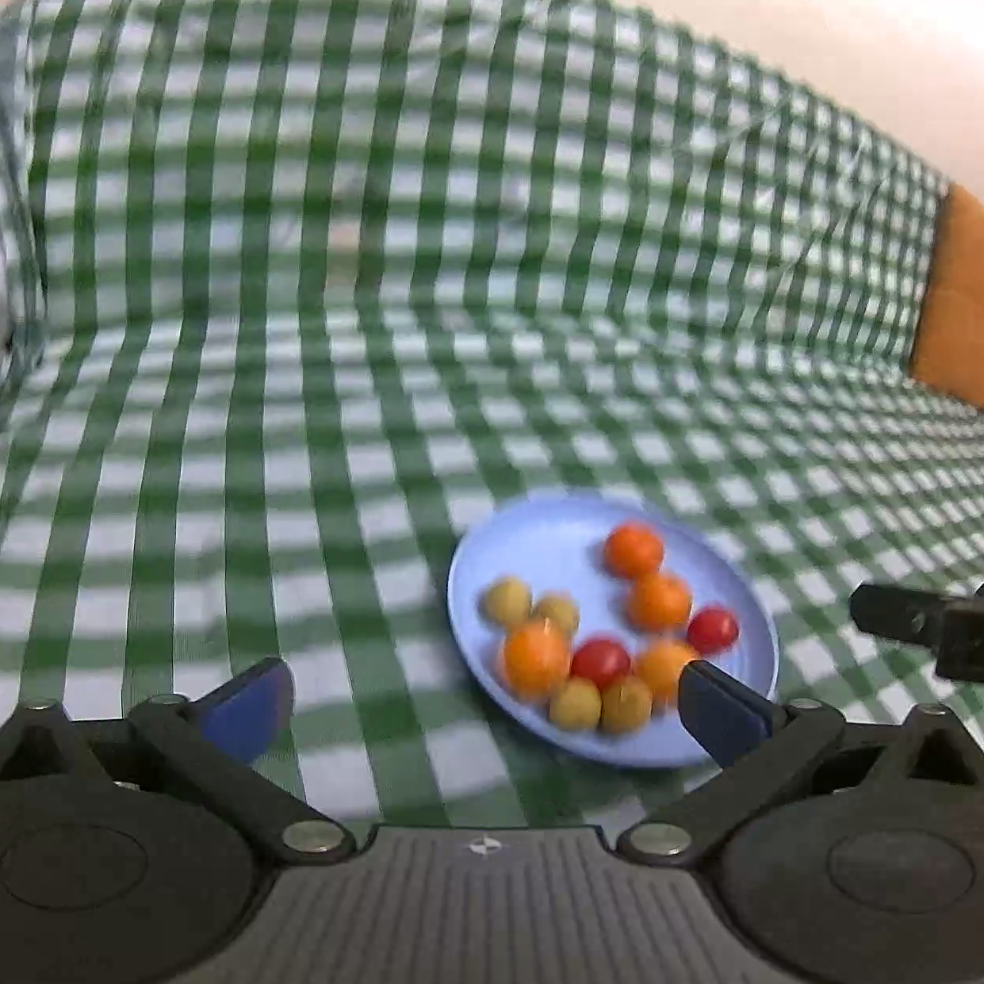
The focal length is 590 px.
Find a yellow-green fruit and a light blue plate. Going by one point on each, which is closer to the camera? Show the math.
Yellow-green fruit: at (578, 703), depth ≈ 27.5 cm
Light blue plate: at (547, 538), depth ≈ 38.4 cm
Compare the depths: 27.5 < 38.4
Closer: yellow-green fruit
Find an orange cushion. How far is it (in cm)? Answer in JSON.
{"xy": [966, 327], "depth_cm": 84.0}
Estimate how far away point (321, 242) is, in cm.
54.3
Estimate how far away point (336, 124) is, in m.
0.470
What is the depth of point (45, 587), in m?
0.271
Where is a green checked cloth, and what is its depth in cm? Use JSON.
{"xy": [354, 273], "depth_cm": 57.4}
